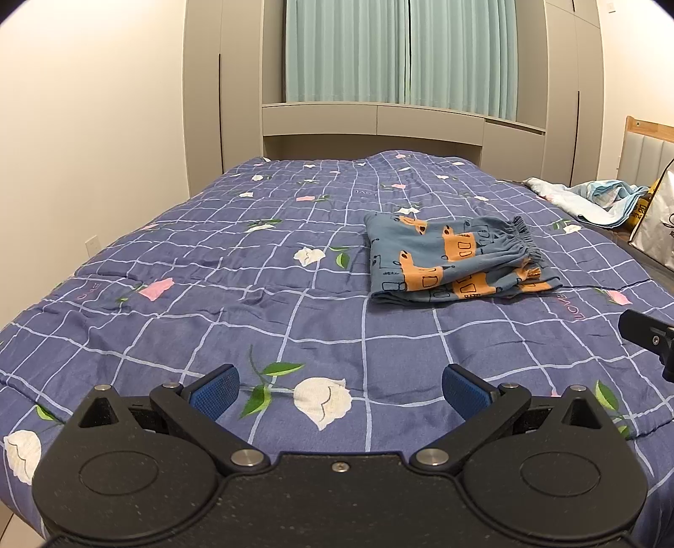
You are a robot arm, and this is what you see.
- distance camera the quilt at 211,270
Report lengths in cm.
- 37.3 centimetres
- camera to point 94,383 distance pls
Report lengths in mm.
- 193 millimetres
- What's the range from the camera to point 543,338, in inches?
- 9.2 inches
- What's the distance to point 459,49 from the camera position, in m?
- 1.692 metres
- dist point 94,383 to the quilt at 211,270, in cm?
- 21.1 centimetres
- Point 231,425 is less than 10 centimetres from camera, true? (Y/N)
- N
